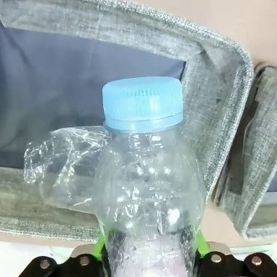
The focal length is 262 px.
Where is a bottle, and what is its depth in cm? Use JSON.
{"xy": [148, 199], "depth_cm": 10.0}
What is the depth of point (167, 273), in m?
0.107
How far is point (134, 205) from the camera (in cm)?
10.0
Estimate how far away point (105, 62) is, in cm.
25.5
